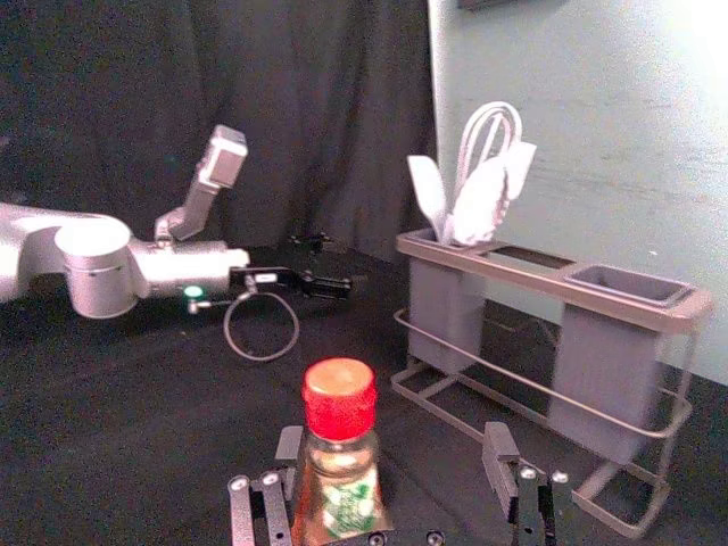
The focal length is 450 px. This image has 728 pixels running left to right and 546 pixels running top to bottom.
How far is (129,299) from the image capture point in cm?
44.0

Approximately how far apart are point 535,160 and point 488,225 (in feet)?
1.978

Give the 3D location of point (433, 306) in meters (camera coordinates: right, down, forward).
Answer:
(0.064, 0.029, 0.405)

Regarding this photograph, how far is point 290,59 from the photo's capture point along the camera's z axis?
0.869m

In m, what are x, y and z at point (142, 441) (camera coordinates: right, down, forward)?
(-0.196, 0.150, 0.396)

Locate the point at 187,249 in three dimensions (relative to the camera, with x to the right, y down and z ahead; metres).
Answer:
(-0.178, -0.025, 0.452)

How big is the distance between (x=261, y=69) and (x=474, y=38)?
44.5 centimetres

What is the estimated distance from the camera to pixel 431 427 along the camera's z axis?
1.335 ft

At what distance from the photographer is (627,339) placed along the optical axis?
0.278 m

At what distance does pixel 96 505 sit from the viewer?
33.2cm

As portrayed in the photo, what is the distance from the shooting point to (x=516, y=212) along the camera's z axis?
950mm

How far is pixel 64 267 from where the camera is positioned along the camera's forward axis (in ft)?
1.384

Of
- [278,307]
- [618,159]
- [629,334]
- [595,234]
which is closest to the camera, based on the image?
[629,334]

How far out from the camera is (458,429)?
40.3 cm

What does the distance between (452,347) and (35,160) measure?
73.5 cm

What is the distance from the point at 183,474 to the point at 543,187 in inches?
31.62

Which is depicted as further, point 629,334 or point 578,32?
point 578,32

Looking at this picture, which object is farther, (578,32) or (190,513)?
(578,32)

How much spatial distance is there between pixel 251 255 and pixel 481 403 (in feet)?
0.949

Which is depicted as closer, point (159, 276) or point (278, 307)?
point (159, 276)

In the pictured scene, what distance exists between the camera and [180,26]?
0.757 metres

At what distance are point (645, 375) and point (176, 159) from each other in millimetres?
802

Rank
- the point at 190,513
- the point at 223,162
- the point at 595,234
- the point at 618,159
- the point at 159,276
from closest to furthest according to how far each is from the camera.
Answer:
the point at 190,513, the point at 223,162, the point at 159,276, the point at 618,159, the point at 595,234
